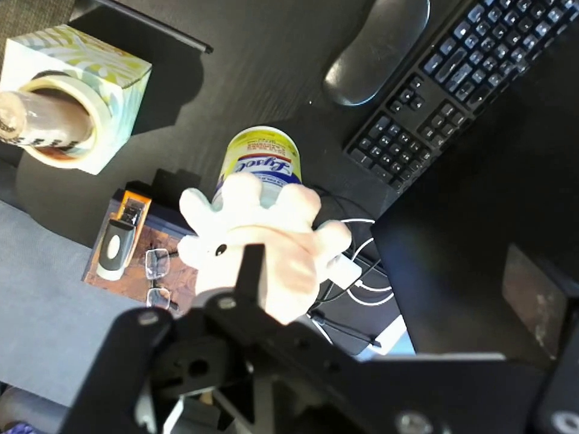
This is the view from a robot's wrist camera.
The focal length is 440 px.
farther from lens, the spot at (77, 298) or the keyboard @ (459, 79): the spot at (77, 298)
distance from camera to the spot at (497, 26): 53.5cm
